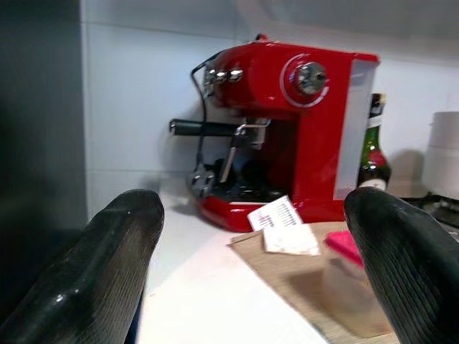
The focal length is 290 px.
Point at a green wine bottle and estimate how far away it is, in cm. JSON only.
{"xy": [375, 171], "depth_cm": 58.0}
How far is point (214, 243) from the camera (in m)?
0.385
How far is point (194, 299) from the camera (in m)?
0.264
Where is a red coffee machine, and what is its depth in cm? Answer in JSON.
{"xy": [300, 99], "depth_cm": 41.4}
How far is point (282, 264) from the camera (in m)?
0.331
